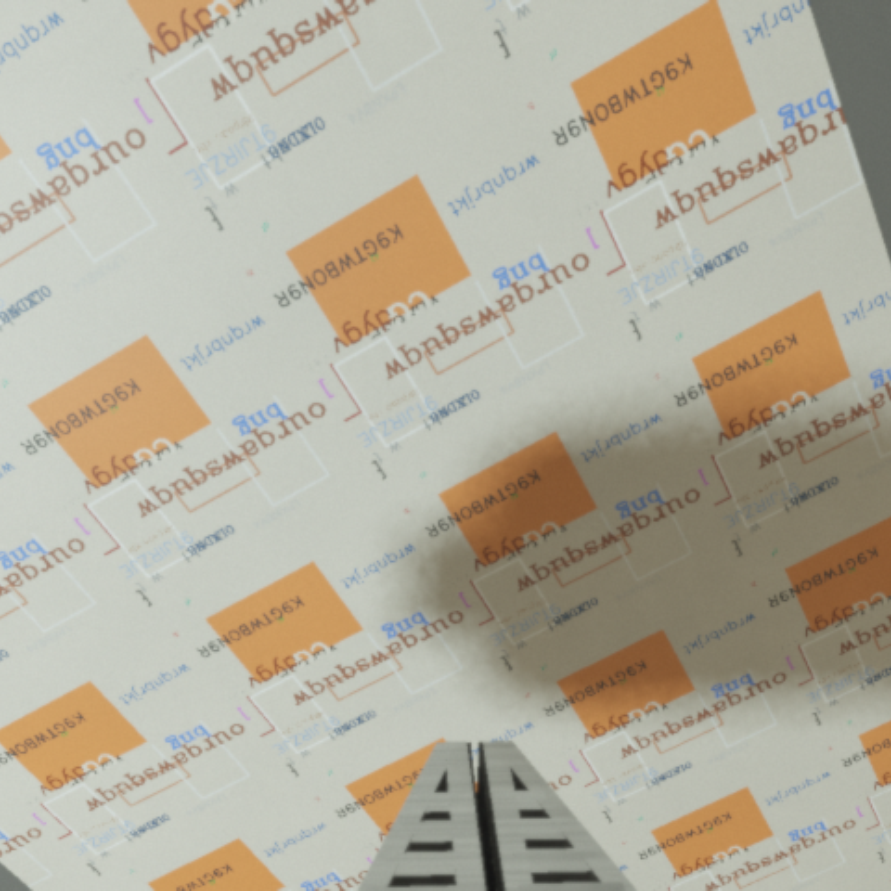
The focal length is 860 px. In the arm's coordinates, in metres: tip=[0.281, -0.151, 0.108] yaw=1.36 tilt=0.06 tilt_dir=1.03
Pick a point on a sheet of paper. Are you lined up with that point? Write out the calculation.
Sheet of paper: pixel (331, 437)
Going straight down, the gripper lands at: (440, 589)
Gap right in the image ≈ -0.019 m
Gap up in the image ≈ 0.033 m
Image right, in the arm's axes = (cos(yaw), sin(yaw)) = (cos(1.36), sin(1.36)) = (0.209, 0.978)
Image up, in the arm's axes = (-sin(yaw), cos(yaw)) = (-0.978, 0.209)
Move = gap right × image right + gap up × image up = -0.019 × (0.209, 0.978) + 0.033 × (-0.978, 0.209) = (-0.036, -0.012) m
Target = tip + move = (0.281, -0.151) + (-0.036, -0.012) = (0.245, -0.163) m
Length of the move = √((-0.036)² + (-0.012)²) = 0.038 m
Lined up (within 0.02 m)? 0.038 ≥ 0.02, so no
